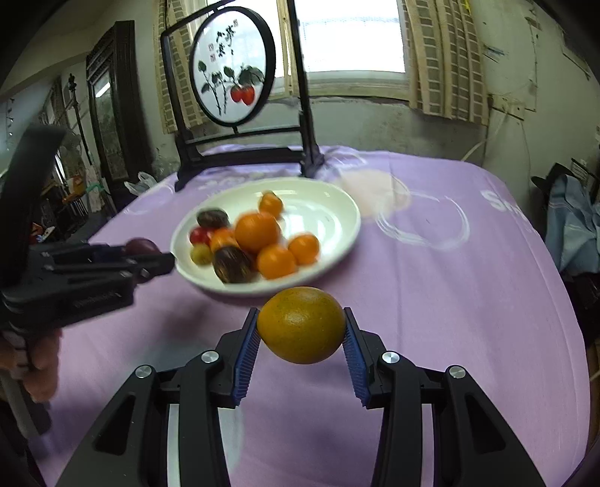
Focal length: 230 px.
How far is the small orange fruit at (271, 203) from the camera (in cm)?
33.1
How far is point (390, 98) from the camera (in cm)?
77.1
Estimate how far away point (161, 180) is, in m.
1.326
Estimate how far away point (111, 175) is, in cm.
130.4
